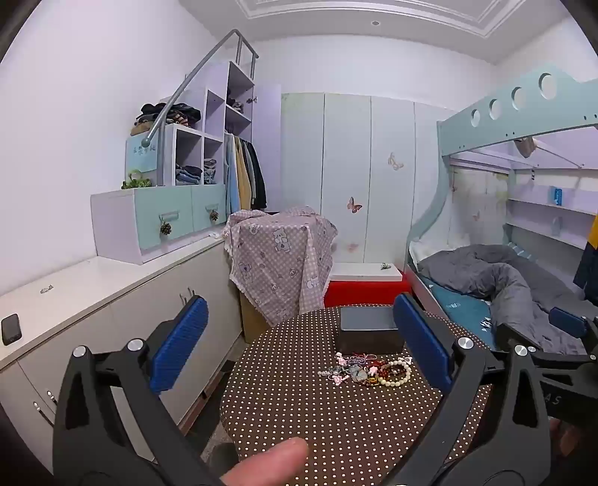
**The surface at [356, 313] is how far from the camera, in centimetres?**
Approximately 47.8 centimetres.

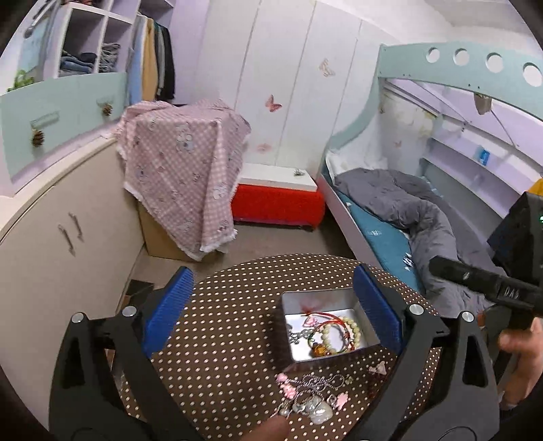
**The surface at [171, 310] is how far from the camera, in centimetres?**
Approximately 8.1 centimetres.

